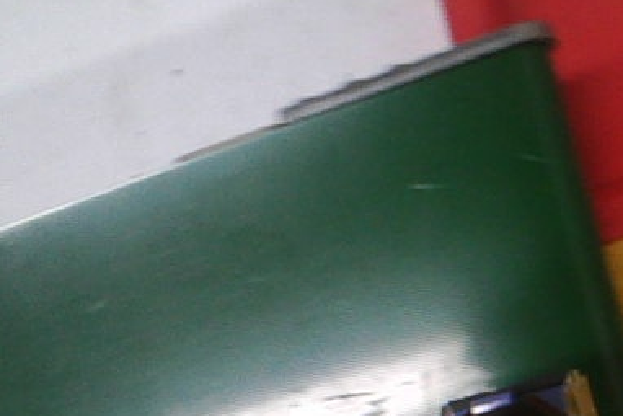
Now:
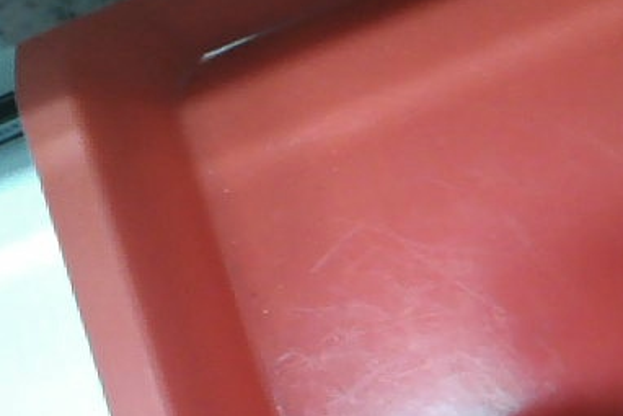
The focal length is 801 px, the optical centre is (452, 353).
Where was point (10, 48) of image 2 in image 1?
out of view
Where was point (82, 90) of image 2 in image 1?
out of view
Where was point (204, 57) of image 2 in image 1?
out of view
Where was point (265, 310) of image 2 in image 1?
out of view
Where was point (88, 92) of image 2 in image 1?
out of view
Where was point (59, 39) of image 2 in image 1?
out of view
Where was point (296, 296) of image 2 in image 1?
out of view
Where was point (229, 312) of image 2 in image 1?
out of view
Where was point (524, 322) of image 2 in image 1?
out of view
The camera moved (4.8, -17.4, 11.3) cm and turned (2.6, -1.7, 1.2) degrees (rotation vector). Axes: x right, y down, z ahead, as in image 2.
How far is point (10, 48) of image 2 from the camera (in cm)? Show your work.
Match in image 1: out of view, so can't triangulate
Estimated depth ≈ 16.3 cm
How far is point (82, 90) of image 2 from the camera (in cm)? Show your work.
Match in image 1: out of view, so can't triangulate
Estimated depth ≈ 17.2 cm
